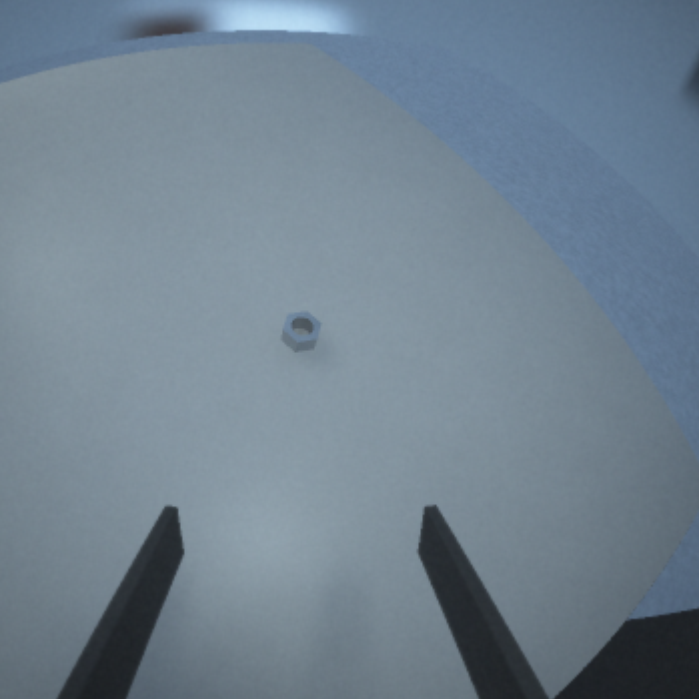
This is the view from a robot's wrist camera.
fingertip-to-nut distance:
0.20 metres.
the spot at pixel (x=65, y=537) horizontal side vs hand:
Left.
the spot at pixel (x=477, y=305) fingertip range:
0.30 metres.
end effector aim correction toward the spot at pixel (x=411, y=567):
0.07 metres right and 0.09 metres down.
Vertical direction from the gripper's centerline to the spot at pixel (x=65, y=537) in wrist view:
Down.
forward distance from fingertips along the gripper's axis to the spot at pixel (x=411, y=567):
0.09 metres.
